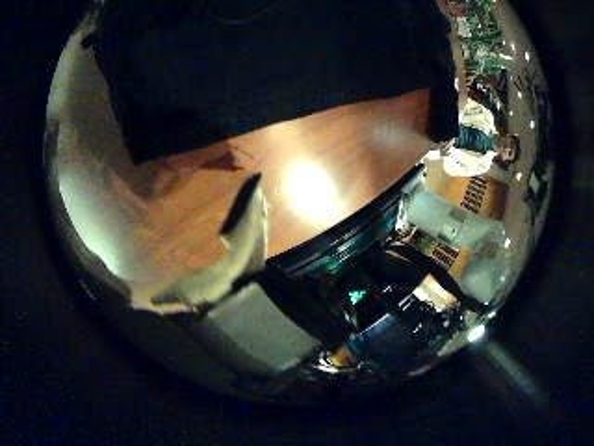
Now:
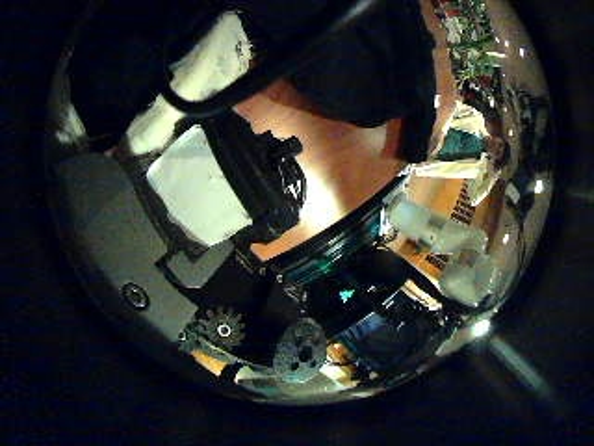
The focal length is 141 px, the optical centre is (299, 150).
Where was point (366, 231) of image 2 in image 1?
[382, 225]
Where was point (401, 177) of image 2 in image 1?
[419, 166]
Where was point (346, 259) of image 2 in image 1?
[357, 257]
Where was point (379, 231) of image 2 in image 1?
[395, 225]
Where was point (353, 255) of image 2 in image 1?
[365, 253]
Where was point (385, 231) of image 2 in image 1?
[400, 225]
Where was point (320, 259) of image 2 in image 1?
[329, 257]
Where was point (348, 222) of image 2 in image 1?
[364, 214]
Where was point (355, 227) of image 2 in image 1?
[371, 220]
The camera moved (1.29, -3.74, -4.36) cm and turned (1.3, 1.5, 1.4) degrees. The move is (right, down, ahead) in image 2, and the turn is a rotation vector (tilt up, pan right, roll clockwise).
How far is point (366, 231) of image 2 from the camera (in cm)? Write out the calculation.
In image 1: (382, 225)
Lens distortion: too large to triangulate
Depth by eye ≈ 32.5 cm
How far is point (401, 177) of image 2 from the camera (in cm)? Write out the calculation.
In image 1: (419, 166)
Lens distortion: too large to triangulate
Depth by eye ≈ 35.2 cm
